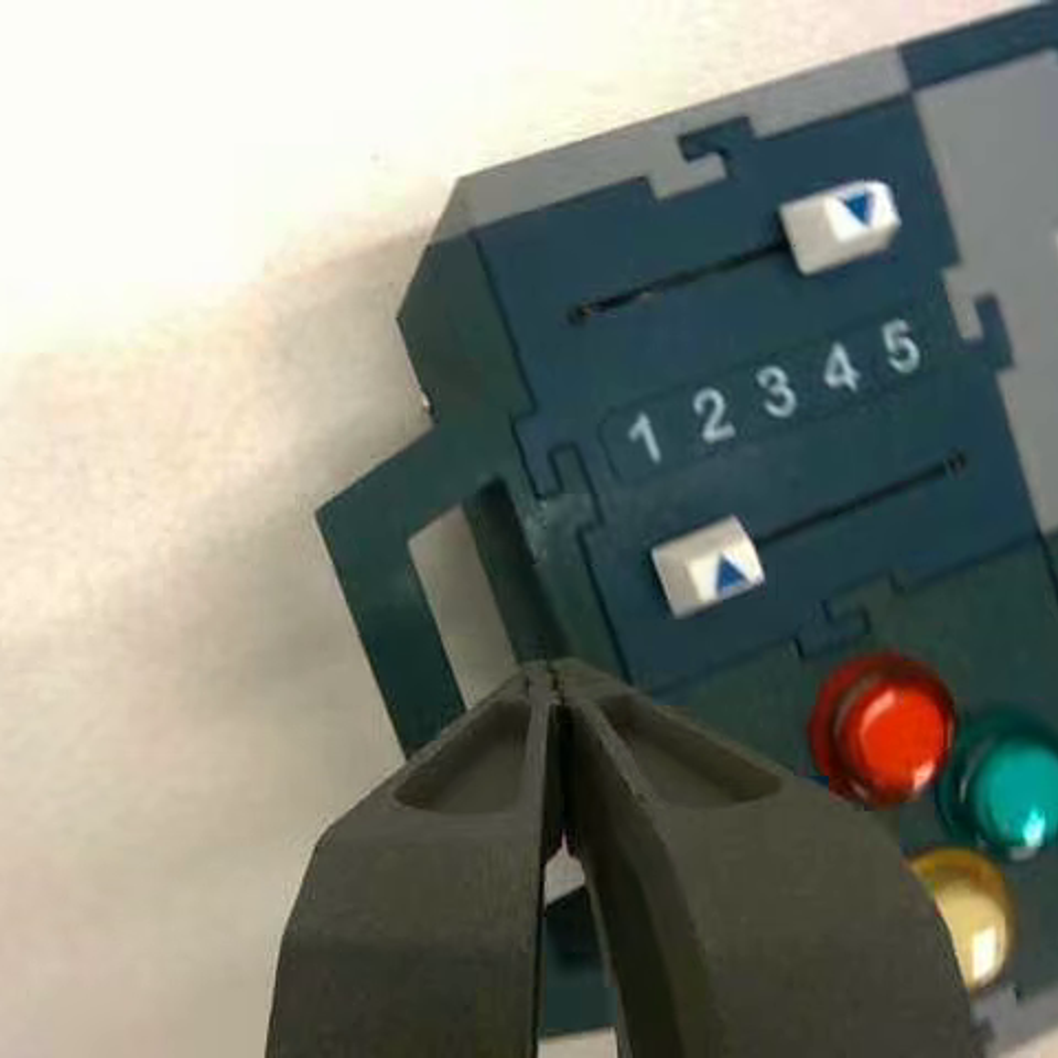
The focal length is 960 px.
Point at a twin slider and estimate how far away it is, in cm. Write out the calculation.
Position in the image: (838, 228)
Edge pixels: (789, 242), (896, 206)
Size in pixels = √((896 − 789)² + (242 − 206)²) = 113 px
True size ≈ 2.1 cm
Distance from the camera = focal length × true size ÷ size in pixels = 960 × 2.1 ÷ 113 = 17.8 cm
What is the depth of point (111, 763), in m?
0.263
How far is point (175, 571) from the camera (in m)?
0.263
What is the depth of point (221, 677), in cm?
26.7
